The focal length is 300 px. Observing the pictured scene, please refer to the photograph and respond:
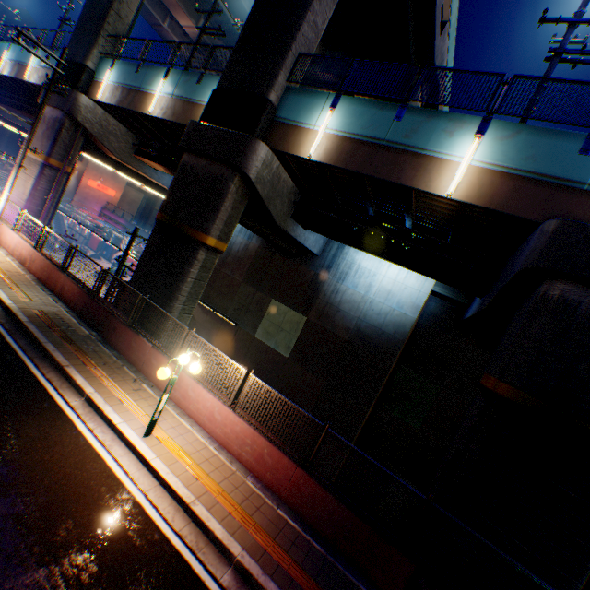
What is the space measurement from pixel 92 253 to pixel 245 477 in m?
51.8

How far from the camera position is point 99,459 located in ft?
20.9

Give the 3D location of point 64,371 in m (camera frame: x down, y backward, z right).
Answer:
(2.18, -8.36, -6.52)

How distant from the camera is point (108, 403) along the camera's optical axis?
783 cm

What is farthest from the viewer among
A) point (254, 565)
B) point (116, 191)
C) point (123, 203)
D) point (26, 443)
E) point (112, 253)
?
point (123, 203)

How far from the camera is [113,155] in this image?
1988 centimetres

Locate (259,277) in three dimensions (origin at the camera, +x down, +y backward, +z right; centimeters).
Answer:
(-132, -2164, -260)

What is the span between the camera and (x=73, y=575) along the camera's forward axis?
4375mm

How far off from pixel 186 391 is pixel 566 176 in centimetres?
1214

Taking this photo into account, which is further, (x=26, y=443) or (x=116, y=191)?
(x=116, y=191)

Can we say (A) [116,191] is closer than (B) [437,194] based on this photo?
No

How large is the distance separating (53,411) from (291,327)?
14.2 metres

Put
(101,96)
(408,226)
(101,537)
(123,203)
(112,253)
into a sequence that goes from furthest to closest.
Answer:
(123,203) > (112,253) > (101,96) > (408,226) > (101,537)

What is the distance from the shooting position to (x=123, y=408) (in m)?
7.90

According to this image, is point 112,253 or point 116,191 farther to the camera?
point 116,191

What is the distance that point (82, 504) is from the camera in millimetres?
5363

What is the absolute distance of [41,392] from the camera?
7.43 meters

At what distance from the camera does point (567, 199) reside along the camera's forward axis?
7.73 metres

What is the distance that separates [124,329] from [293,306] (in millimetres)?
11434

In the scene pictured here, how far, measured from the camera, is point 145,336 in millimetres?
9984

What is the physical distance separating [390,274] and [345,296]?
3060 millimetres

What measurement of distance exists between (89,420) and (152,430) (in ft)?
4.94

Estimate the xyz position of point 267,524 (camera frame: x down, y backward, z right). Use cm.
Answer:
(508, -654, -60)
